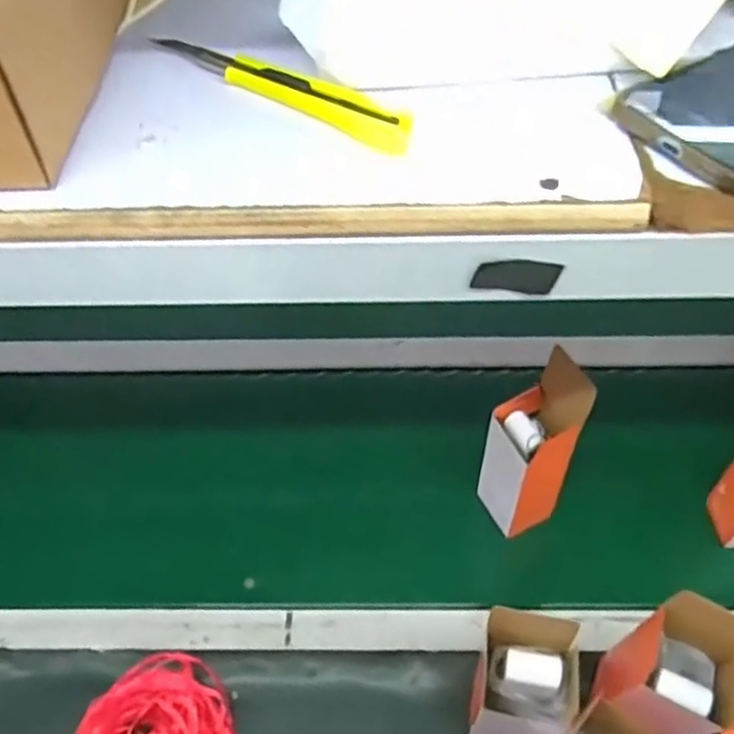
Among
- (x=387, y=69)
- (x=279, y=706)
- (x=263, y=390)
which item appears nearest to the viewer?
(x=387, y=69)

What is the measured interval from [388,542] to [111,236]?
774mm

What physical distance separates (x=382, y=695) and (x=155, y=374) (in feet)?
1.679

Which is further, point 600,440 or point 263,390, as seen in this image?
point 263,390

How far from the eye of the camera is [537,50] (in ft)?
1.106

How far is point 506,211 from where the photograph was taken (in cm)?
29.4

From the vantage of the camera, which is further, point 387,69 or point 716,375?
point 716,375

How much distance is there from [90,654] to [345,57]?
2.131 ft

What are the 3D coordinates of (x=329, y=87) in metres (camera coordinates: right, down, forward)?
(-0.017, -0.128, 0.329)

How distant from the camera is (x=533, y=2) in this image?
0.337 meters

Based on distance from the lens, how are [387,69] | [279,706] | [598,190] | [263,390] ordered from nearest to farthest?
1. [598,190]
2. [387,69]
3. [279,706]
4. [263,390]

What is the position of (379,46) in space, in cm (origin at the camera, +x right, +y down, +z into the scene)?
(0.6, -14.9, 33.3)

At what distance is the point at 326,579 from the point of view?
3.407ft

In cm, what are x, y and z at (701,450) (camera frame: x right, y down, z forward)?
(35.9, 9.0, 77.1)

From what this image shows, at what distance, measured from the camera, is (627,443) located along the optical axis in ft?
2.593

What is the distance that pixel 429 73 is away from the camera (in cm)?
33.6

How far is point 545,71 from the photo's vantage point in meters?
0.337

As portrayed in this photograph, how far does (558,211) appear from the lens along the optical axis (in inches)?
11.48

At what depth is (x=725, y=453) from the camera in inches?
30.11

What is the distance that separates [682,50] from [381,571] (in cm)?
81.4

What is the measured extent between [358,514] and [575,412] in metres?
0.446

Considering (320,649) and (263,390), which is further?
(263,390)

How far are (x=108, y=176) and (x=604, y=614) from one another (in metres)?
0.651
